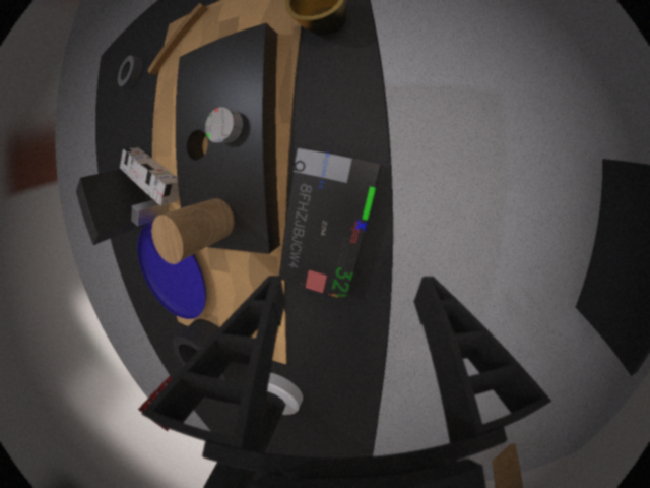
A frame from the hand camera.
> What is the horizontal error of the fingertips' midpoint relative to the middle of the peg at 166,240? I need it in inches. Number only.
5.6
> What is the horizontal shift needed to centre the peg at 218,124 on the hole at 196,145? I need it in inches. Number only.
1.7
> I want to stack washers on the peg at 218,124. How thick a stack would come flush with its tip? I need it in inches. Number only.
0.5
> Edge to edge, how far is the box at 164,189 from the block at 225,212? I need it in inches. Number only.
0.7
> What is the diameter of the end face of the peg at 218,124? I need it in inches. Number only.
1.2
